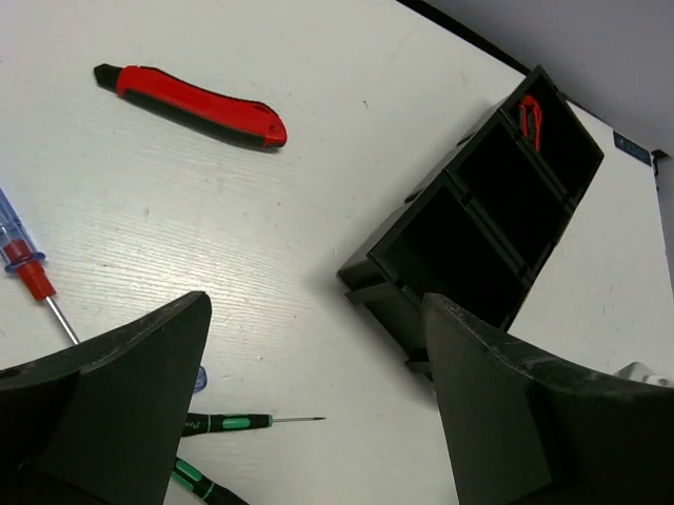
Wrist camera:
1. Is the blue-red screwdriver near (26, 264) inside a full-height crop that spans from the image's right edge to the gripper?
no
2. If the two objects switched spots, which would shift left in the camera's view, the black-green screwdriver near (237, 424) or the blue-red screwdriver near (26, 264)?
the black-green screwdriver
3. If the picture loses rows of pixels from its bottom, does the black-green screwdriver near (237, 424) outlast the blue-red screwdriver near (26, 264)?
no
